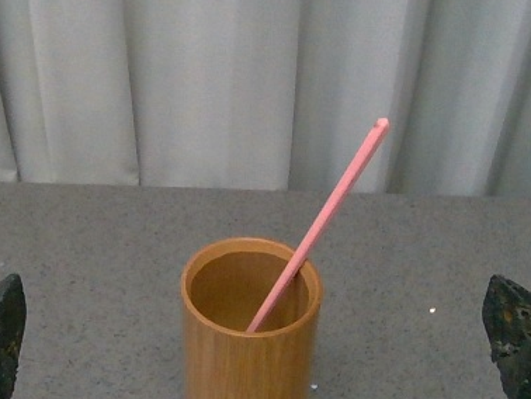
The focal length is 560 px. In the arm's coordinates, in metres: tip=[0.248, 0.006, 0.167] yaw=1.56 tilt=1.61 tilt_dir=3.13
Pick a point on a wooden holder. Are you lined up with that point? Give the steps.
Wooden holder: pixel (245, 378)
Spot straight below the gripper: below the image
Gap right in the image ≈ 0.013 m
Gap up in the image ≈ 0.133 m
Image right, in the arm's axes = (cos(yaw), sin(yaw)) = (cos(1.56), sin(1.56)) = (0.011, 1.000)
Image up, in the arm's axes = (-sin(yaw), cos(yaw)) = (-1.000, 0.011)
Move = gap right × image right + gap up × image up = 0.013 × (0.011, 1.000) + 0.133 × (-1.000, 0.011) = (-0.133, 0.014) m
Target = tip + move = (0.248, 0.006) + (-0.133, 0.014) = (0.115, 0.020) m
Length of the move = √((-0.133)² + 0.014²) = 0.134 m
Lined up (within 0.02 m)? 0.134 ≥ 0.02, so no
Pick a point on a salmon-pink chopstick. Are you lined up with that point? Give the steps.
Salmon-pink chopstick: pixel (382, 125)
Spot straight below the gripper: below the image
Gap right in the image ≈ 0.092 m
Gap up in the image ≈ 0.203 m
Image right, in the arm's axes = (cos(yaw), sin(yaw)) = (cos(1.56), sin(1.56)) = (0.011, 1.000)
Image up, in the arm's axes = (-sin(yaw), cos(yaw)) = (-1.000, 0.011)
Move = gap right × image right + gap up × image up = 0.092 × (0.011, 1.000) + 0.203 × (-1.000, 0.011) = (-0.202, 0.094) m
Target = tip + move = (0.248, 0.006) + (-0.202, 0.094) = (0.046, 0.100) m
Length of the move = √((-0.202)² + 0.094²) = 0.223 m
Lined up (within 0.02 m)? 0.223 ≥ 0.02, so no
